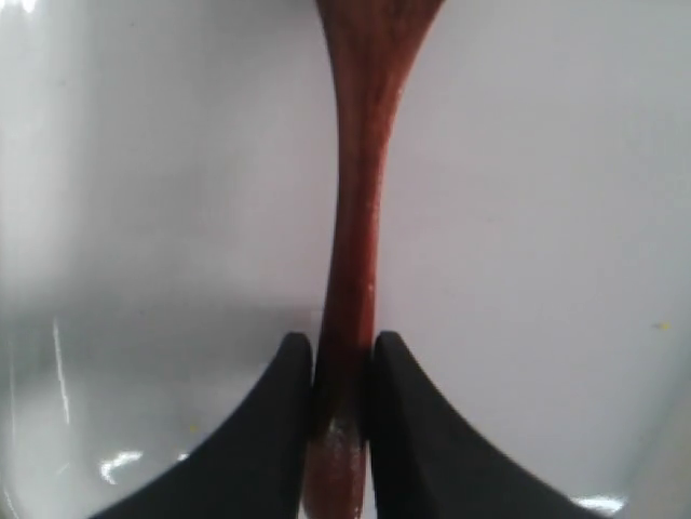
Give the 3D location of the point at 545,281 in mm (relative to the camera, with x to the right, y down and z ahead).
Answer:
(49, 11, 130)

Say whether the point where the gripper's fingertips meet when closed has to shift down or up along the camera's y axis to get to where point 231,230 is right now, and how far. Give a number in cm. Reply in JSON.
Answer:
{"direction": "up", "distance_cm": 3.3}

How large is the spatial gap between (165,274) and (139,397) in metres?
0.04

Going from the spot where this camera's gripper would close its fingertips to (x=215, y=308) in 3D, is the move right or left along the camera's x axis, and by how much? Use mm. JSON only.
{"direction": "left", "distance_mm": 30}

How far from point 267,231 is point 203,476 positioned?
61mm

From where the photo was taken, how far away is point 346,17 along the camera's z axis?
9.5 cm

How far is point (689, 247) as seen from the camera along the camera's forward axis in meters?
0.13

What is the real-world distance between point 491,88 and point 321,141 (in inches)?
1.46

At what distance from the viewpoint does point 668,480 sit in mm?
156

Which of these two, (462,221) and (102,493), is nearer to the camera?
(462,221)

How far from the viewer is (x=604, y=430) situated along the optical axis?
14.9cm

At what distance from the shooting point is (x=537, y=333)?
0.14 meters

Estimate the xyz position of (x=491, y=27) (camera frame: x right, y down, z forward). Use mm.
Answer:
(29, -42, 106)

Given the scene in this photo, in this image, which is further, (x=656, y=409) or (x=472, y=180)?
(x=656, y=409)

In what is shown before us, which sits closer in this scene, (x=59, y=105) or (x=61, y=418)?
(x=59, y=105)

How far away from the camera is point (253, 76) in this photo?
0.350 feet

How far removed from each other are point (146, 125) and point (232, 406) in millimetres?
73

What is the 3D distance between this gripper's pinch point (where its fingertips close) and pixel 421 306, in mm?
26

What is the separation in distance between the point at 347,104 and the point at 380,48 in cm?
1.1

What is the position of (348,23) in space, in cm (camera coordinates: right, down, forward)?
(0.1, -3.8, 9.5)

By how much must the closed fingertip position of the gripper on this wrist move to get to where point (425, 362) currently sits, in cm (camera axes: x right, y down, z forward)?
(2.2, 0.0, 1.6)

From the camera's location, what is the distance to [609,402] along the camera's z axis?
146 mm

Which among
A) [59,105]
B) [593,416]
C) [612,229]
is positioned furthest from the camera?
[593,416]

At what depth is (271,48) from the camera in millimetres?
105

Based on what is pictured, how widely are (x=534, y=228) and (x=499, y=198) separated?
1.2 centimetres

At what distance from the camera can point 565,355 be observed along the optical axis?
0.14m

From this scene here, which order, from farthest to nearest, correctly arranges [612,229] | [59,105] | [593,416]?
[593,416], [612,229], [59,105]
